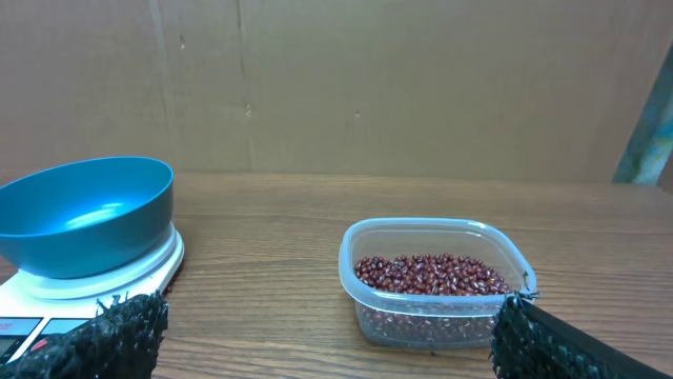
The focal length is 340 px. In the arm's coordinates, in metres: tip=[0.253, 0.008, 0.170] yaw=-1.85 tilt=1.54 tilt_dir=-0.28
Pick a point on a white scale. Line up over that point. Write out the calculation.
White scale: at (47, 305)
Spot straight below the gripper: below the picture
Gap right in the picture: about -0.258 m
Gap up in the picture: about 0.156 m
Picture right, in the arm's axes = (cos(yaw), sin(yaw)) = (cos(-1.85), sin(-1.85)) = (-0.276, -0.961)
Picture up, in the arm's axes = (-sin(yaw), cos(yaw)) = (0.961, -0.276)
Move = gap right * picture right + gap up * picture up = -0.258 * (-0.276, -0.961) + 0.156 * (0.961, -0.276) = (0.221, 0.205) m
New position = tip + move = (0.253, 0.008) + (0.221, 0.205) = (0.474, 0.213) m
Distance to move = sqrt(0.221^2 + 0.205^2) = 0.301 m
Lined up already (within 0.02 m)? 0.301 >= 0.02, so no
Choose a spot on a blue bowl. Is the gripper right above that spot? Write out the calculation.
Blue bowl: at (87, 211)
Spot straight below the gripper: below the picture
Gap right in the picture: about -0.293 m
Gap up in the picture: about 0.278 m
Picture right, in the arm's axes = (cos(yaw), sin(yaw)) = (cos(-1.85), sin(-1.85)) = (-0.276, -0.961)
Picture up, in the arm's axes = (-sin(yaw), cos(yaw)) = (0.961, -0.276)
Move = gap right * picture right + gap up * picture up = -0.293 * (-0.276, -0.961) + 0.278 * (0.961, -0.276) = (0.348, 0.205) m
New position = tip + move = (0.253, 0.008) + (0.348, 0.205) = (0.601, 0.213) m
Distance to move = sqrt(0.348^2 + 0.205^2) = 0.404 m
Lined up (within 0.02 m)? 0.404 >= 0.02, so no
